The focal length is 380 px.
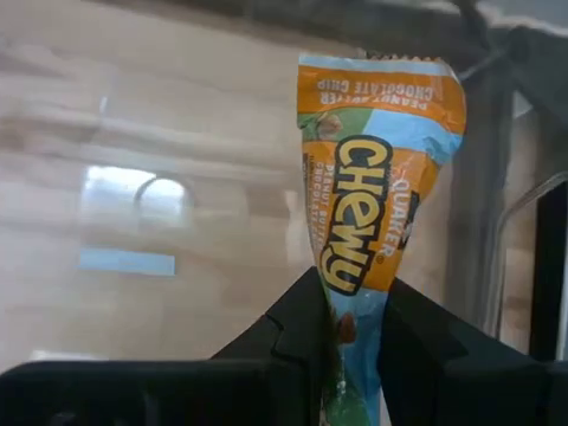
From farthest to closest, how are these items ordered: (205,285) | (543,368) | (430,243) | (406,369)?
(430,243)
(205,285)
(406,369)
(543,368)

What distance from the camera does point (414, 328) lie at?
6.8 centimetres

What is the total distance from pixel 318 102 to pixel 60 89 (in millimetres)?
146

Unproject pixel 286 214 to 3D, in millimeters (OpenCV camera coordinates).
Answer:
(2, 1, 191)

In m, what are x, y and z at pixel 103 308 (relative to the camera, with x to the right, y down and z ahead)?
(-0.080, 0.042, 0.174)

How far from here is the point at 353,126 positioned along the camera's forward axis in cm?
8.2

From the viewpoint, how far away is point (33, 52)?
0.178m

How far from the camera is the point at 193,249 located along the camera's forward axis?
7.19 inches

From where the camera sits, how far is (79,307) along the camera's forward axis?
17.3cm

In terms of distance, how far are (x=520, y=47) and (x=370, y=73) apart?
0.620 feet

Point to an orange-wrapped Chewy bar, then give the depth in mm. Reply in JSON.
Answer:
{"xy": [369, 178], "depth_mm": 80}

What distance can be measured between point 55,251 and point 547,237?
25.4cm

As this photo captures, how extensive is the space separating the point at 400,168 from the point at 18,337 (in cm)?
17.5

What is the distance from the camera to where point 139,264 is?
17.8 cm

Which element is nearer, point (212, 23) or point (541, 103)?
point (212, 23)

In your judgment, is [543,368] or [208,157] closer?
[543,368]

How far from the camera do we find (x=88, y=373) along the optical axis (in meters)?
0.035

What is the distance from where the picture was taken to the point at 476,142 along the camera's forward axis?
0.207m
